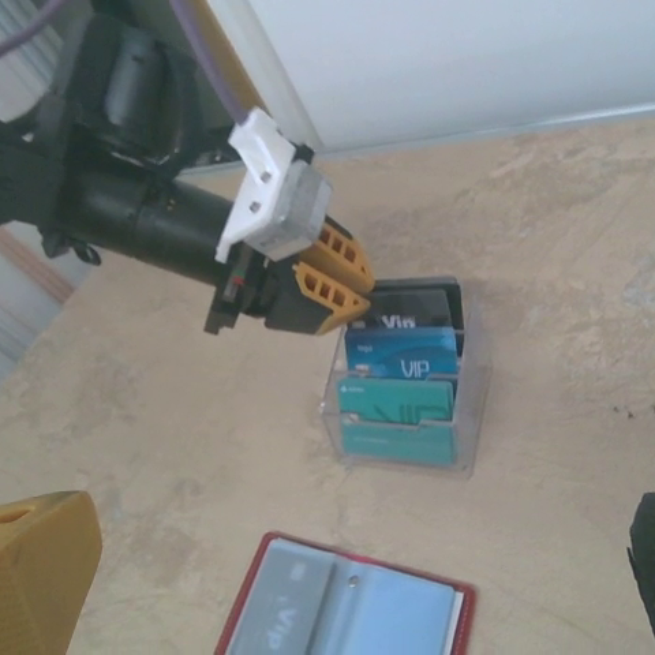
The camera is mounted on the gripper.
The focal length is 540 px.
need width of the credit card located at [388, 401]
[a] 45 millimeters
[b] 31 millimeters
b
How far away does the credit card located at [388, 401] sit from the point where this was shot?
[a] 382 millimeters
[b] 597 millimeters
a
